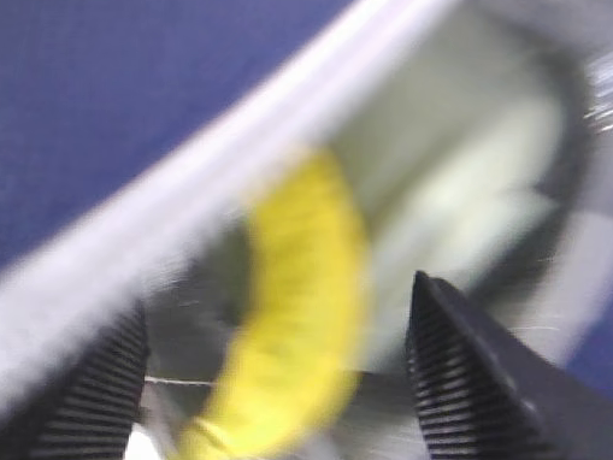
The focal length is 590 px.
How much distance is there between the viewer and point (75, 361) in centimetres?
8.8

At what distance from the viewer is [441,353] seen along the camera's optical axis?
10.3 centimetres

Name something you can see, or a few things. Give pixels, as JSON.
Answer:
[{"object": "lunch box", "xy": [469, 201]}]

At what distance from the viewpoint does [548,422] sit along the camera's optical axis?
0.240 feet

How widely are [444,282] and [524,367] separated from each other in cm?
3.1

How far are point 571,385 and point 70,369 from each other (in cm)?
6.9

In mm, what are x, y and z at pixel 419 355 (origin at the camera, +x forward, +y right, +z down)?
(114, 21, 23)

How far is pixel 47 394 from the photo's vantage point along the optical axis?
7.8 cm

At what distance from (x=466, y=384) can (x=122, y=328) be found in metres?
0.058

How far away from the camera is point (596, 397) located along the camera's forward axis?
80 millimetres

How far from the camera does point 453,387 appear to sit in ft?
0.322

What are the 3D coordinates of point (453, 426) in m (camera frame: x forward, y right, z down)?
(0.099, 0.024, 0.032)

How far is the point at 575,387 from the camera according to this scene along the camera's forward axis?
0.269 ft

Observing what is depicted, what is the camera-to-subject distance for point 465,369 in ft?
0.304

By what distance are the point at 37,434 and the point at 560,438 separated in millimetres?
60
